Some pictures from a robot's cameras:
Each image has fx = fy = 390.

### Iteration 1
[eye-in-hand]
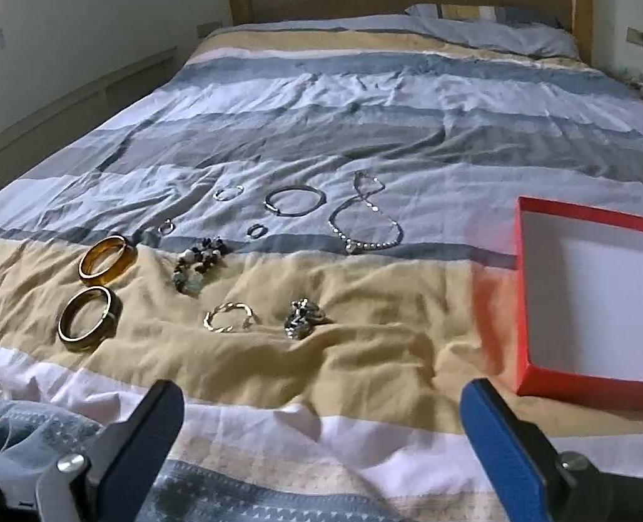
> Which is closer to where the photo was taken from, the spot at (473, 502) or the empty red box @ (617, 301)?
the spot at (473, 502)
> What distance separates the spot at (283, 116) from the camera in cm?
Close to 70.0 cm.
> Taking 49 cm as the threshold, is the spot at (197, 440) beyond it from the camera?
No

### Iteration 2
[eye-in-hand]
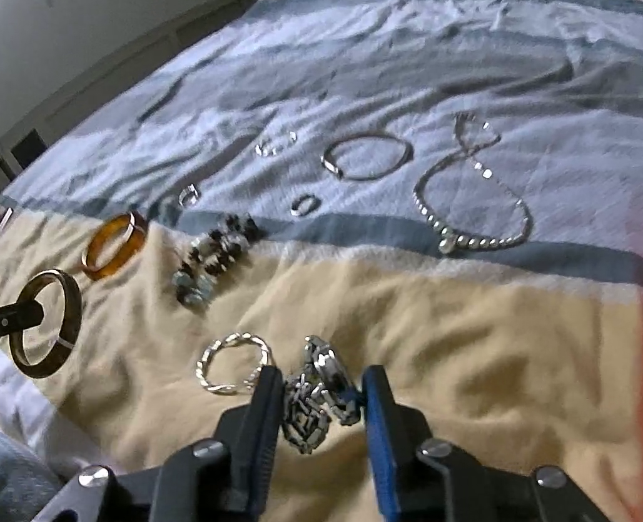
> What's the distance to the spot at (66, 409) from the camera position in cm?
19.4 cm, roughly.
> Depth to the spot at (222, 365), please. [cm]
I'd say 19.0 cm.

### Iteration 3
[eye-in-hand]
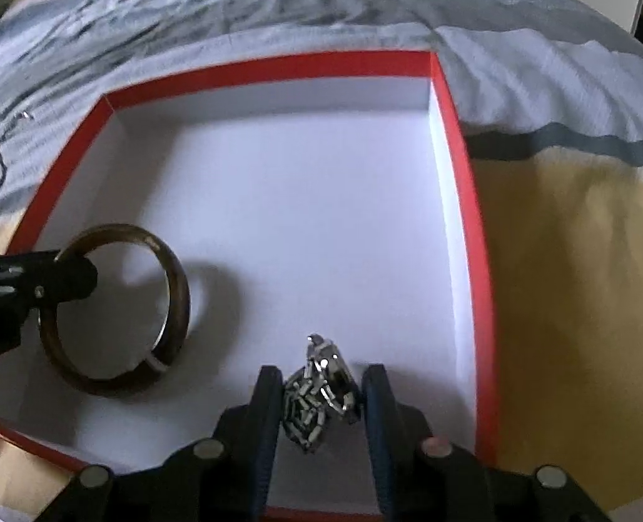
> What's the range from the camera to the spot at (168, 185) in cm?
Around 19.4 cm.
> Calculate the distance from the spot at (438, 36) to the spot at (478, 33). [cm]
Around 4.9 cm, point to point.
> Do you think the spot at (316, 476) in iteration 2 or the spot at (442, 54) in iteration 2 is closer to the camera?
The spot at (316, 476) in iteration 2 is in front.

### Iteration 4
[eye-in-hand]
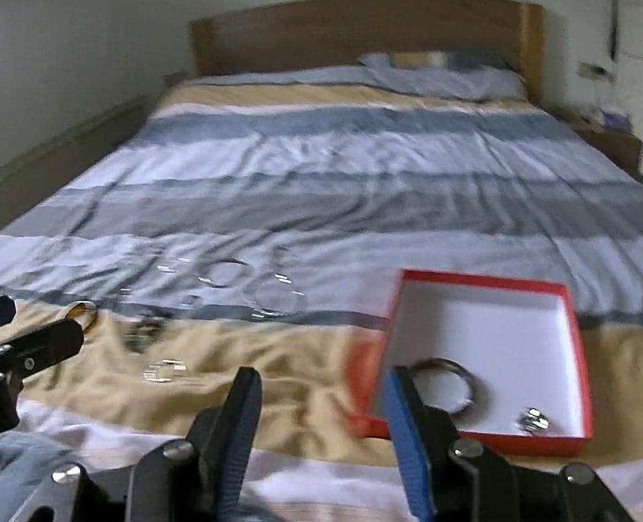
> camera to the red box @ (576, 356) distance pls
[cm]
The red box @ (576, 356) sits about 31.6 cm away.
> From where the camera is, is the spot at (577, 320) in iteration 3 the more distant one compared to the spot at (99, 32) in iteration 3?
No

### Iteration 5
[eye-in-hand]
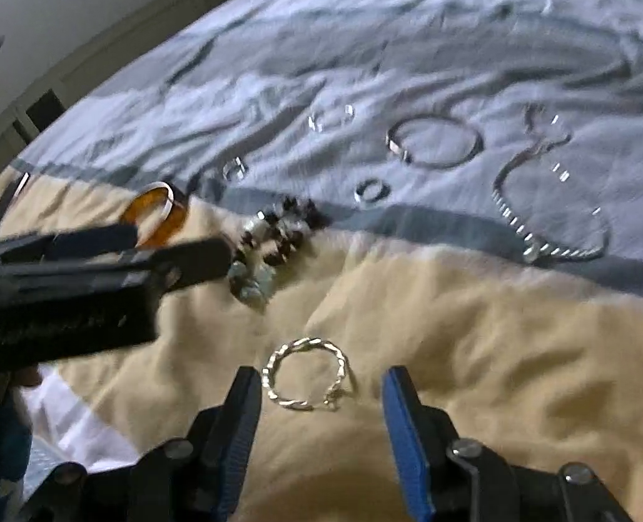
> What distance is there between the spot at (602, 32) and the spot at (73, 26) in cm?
I get 150.1 cm.
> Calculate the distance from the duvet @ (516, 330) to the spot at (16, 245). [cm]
They're about 24.1 cm apart.
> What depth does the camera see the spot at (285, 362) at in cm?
It's 18.1 cm away.
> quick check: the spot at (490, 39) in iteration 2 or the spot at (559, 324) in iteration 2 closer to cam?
Should be the spot at (559, 324) in iteration 2.
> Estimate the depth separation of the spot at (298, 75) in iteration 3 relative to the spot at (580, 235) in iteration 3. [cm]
4.7 cm.

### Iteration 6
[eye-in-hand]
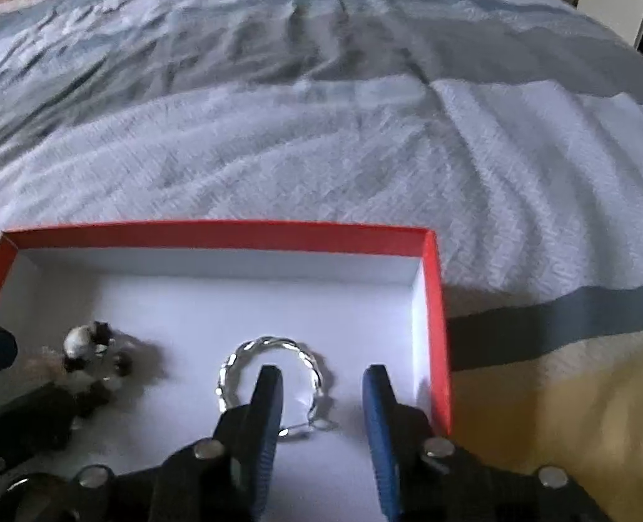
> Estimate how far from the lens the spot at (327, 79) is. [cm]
The spot at (327, 79) sits about 24.7 cm away.
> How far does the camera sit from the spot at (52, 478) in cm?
It's roughly 11.4 cm from the lens.
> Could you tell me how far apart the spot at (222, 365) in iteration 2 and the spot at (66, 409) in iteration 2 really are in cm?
approx 12.0 cm
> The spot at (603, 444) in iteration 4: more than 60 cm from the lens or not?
No
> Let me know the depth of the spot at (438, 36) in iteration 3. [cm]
The depth is 28.3 cm.
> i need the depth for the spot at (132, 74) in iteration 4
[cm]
Approximately 193.8 cm.
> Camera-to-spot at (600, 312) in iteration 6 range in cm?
Approximately 13.5 cm.
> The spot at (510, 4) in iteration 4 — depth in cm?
Estimated at 141.5 cm.
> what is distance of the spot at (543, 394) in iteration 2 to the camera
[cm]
It's 13.2 cm away.
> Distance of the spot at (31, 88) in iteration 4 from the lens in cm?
About 124.7 cm.
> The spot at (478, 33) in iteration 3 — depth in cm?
Somewhere near 29.2 cm.
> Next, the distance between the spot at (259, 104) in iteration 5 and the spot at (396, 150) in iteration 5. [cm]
Straight line: 17.1 cm.
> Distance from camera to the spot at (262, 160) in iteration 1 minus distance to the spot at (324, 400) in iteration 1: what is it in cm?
Around 30.6 cm deeper.
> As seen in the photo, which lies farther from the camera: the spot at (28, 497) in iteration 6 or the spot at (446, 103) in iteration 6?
Looks like the spot at (446, 103) in iteration 6.
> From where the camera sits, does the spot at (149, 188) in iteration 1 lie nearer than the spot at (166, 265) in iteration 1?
No
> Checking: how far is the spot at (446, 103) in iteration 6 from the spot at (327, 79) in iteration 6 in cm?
Estimated: 8.3 cm.
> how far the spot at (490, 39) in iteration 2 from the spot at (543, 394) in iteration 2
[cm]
About 48.7 cm, straight-line.
